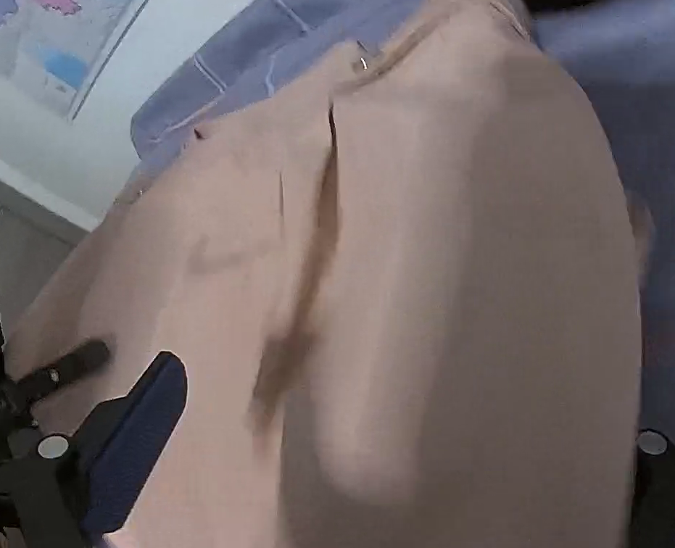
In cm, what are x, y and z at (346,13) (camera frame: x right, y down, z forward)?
(0.7, -22.1, 33.4)

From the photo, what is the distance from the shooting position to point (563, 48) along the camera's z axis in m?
0.143

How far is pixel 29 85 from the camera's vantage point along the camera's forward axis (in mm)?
662

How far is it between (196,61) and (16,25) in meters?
0.353

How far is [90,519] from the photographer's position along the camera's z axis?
65 mm

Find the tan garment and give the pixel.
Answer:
(417, 307)

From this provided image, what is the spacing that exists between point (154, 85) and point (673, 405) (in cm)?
68.8

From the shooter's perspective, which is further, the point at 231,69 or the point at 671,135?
the point at 231,69

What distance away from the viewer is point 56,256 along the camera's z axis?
1393 mm

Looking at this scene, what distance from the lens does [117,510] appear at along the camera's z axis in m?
0.075

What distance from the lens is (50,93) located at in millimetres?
675

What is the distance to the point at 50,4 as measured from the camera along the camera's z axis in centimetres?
43.2

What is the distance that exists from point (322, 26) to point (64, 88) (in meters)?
0.576

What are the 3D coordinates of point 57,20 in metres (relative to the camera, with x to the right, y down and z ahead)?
(-0.403, -0.349, 0.464)

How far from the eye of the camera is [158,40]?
0.482 meters
